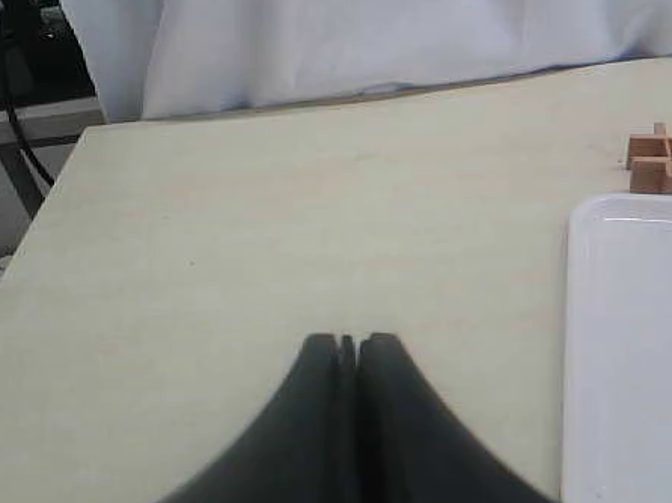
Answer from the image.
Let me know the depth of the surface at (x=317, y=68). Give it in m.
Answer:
0.645
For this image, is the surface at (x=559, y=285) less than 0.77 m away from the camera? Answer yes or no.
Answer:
yes
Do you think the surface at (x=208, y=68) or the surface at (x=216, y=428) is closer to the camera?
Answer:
surface at (x=216, y=428)
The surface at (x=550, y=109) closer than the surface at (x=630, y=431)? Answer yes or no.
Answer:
no
